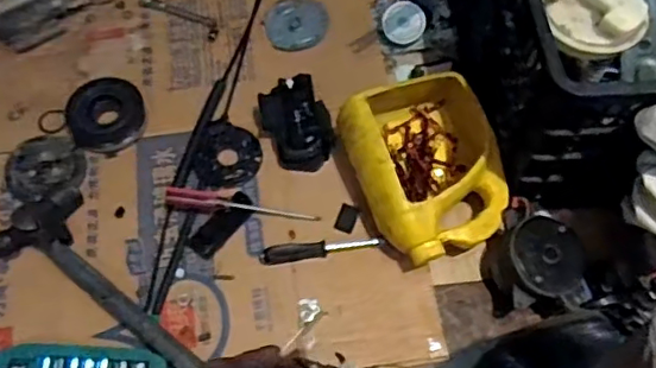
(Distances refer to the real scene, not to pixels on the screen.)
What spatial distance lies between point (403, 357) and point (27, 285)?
487 millimetres

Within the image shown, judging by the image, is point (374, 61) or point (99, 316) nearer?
point (99, 316)

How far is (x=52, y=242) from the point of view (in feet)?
2.802

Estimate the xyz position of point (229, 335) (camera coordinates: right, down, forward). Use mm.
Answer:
(-120, 185, 816)

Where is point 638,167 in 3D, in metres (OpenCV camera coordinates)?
(0.358, -0.018, 0.768)

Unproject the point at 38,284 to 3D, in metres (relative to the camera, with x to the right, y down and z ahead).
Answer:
(-0.372, 0.129, 0.858)

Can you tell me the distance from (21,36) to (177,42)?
0.235m

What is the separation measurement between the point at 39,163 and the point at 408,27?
57.1cm

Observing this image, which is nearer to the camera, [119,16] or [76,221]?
[76,221]

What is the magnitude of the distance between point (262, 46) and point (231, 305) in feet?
1.365

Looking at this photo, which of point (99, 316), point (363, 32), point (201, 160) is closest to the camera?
point (99, 316)

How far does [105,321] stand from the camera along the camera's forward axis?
823 millimetres

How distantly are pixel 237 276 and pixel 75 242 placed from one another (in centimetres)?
21.7

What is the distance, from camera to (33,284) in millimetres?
859

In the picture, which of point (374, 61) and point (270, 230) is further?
point (374, 61)

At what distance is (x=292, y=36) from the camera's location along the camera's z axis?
1.041m

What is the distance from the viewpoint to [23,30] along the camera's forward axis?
3.336 ft

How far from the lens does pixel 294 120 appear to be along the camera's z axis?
893mm

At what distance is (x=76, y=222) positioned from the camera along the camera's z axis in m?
0.888

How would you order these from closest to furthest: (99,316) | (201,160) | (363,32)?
(99,316) < (201,160) < (363,32)

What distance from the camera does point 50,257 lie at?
0.863m

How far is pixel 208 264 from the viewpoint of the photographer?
0.865m

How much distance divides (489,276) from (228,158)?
1.267 ft
